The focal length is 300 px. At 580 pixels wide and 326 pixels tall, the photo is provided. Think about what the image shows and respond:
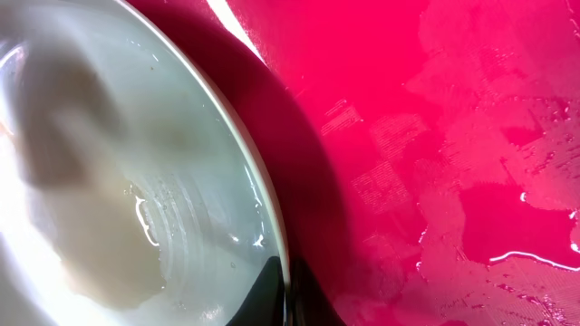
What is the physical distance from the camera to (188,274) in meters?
0.11

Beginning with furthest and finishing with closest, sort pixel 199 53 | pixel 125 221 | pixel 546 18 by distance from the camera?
pixel 125 221 → pixel 199 53 → pixel 546 18

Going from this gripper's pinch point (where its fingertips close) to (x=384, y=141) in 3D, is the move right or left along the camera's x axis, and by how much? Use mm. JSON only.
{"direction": "right", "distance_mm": 26}

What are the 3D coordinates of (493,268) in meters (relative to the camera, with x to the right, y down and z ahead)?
(0.054, 0.028, 0.077)

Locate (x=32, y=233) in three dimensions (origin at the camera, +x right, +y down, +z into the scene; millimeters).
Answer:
(-120, 34, 137)

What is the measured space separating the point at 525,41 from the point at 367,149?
4.1 centimetres

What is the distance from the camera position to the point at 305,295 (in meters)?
0.07

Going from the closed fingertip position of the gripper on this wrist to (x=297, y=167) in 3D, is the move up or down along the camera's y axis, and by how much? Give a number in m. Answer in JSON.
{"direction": "up", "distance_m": 0.033}

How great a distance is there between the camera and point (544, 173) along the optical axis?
0.222 ft

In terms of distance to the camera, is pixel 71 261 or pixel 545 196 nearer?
pixel 545 196

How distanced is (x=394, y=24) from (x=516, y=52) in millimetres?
27

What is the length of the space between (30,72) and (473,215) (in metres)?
0.16

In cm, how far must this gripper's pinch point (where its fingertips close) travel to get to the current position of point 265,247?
1.0

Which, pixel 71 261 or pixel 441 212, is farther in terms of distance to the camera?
pixel 71 261

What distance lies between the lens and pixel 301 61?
80mm

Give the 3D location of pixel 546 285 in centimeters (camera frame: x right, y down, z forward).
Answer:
(6.6, 3.1, 7.4)

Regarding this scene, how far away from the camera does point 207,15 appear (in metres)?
0.09

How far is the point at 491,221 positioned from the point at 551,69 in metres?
0.04

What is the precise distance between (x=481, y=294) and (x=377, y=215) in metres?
0.04

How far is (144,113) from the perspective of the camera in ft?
0.33

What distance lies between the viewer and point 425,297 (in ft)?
0.28

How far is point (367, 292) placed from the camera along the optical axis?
0.299ft

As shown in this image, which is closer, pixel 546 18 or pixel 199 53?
pixel 546 18

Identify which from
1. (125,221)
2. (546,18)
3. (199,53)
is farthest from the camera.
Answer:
(125,221)

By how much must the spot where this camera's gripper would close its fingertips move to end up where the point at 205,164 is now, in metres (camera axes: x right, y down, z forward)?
(-0.027, -0.034, 0.003)

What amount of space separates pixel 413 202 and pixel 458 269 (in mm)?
22

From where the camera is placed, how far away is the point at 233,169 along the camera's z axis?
0.307 ft
